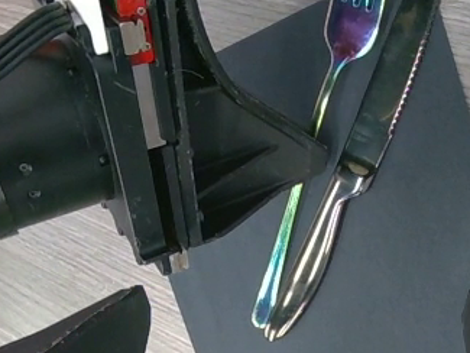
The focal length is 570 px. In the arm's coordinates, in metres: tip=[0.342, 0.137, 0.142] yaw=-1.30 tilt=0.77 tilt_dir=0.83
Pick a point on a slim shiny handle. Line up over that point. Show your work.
Slim shiny handle: at (347, 185)
Spot straight below the gripper: (437, 218)
Gap right in the picture: about -0.044 m
Gap up in the picture: about 0.012 m
Picture right, in the arm's axes = (cos(yaw), sin(yaw)) = (cos(-1.30), sin(-1.30)) = (0.267, -0.964)
Picture up, in the arm's axes = (-sin(yaw), cos(yaw)) = (0.964, 0.267)
Move = gap right * picture right + gap up * picture up = -0.044 * (0.267, -0.964) + 0.012 * (0.964, 0.267) = (0.000, 0.046) m
Goal = tip + move = (0.342, 0.137) + (0.000, 0.046) = (0.342, 0.183) m
Length of the move = sqrt(0.000^2 + 0.046^2) = 0.046 m
Lined up before the move (within 0.02 m)? 0.046 >= 0.02, so no
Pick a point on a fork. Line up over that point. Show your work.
Fork: at (357, 2)
Spot straight below the gripper: (437, 218)
Gap right in the picture: about -0.040 m
Gap up in the picture: about 0.095 m
Picture right, in the arm's axes = (cos(yaw), sin(yaw)) = (cos(-1.30), sin(-1.30)) = (0.267, -0.964)
Picture up, in the arm's axes = (-sin(yaw), cos(yaw)) = (0.964, 0.267)
Move = gap right * picture right + gap up * picture up = -0.040 * (0.267, -0.964) + 0.095 * (0.964, 0.267) = (0.081, 0.064) m
Goal = tip + move = (0.342, 0.137) + (0.081, 0.064) = (0.423, 0.201) m
Length of the move = sqrt(0.081^2 + 0.064^2) = 0.103 m
Lined up before the move (within 0.02 m)? 0.103 >= 0.02, so no
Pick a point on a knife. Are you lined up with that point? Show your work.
Knife: at (405, 42)
Spot straight below the gripper: (437, 218)
Gap right in the picture: about -0.017 m
Gap up in the picture: about 0.077 m
Picture right, in the arm's axes = (cos(yaw), sin(yaw)) = (cos(-1.30), sin(-1.30)) = (0.267, -0.964)
Picture up, in the arm's axes = (-sin(yaw), cos(yaw)) = (0.964, 0.267)
Move = gap right * picture right + gap up * picture up = -0.017 * (0.267, -0.964) + 0.077 * (0.964, 0.267) = (0.070, 0.037) m
Goal = tip + move = (0.342, 0.137) + (0.070, 0.037) = (0.412, 0.174) m
Length of the move = sqrt(0.070^2 + 0.037^2) = 0.079 m
Lined up (within 0.02 m)? 0.079 >= 0.02, so no
